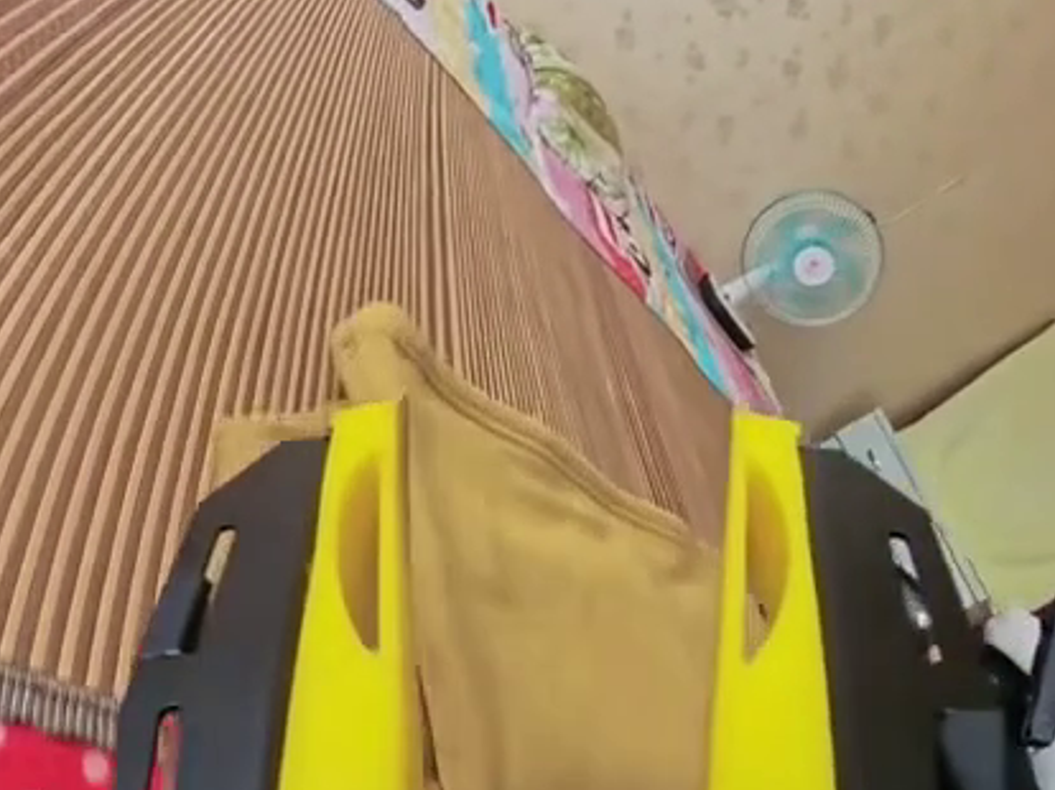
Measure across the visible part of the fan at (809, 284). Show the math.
True size ≈ 38.2 cm
Edge pixels: (752, 227), (842, 317)
Apparent size = √((842 − 752)² + (317 − 227)²) = 127 px
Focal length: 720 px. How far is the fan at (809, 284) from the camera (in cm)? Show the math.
Distance from the camera = focal length × true size ÷ apparent size = 720 × 38.2 ÷ 127 = 216.6 cm
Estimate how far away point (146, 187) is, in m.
0.336
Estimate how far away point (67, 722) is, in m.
0.178
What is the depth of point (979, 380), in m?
2.961
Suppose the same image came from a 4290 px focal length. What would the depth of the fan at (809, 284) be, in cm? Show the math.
Distance from the camera = focal length × true size ÷ apparent size = 4290 × 38.2 ÷ 127 = 1290.4 cm
